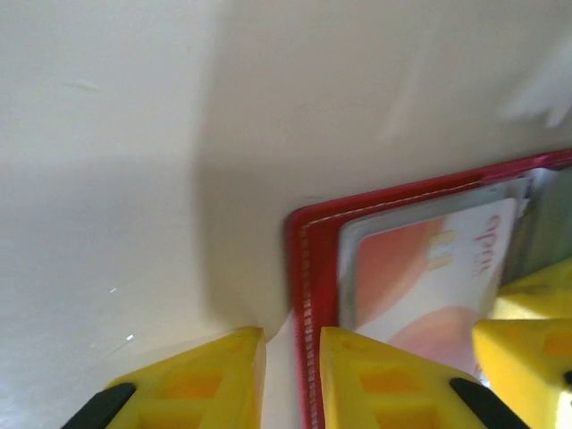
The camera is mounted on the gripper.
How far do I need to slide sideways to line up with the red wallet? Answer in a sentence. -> Measured left/right from the fingertips, the red wallet sits 0.2 inches right.
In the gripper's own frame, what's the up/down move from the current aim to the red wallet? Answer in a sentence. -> In the gripper frame, the vertical correction needed to align with the red wallet is 1.3 inches up.
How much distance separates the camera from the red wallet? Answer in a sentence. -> The camera sees the red wallet at a depth of 3.2 inches.
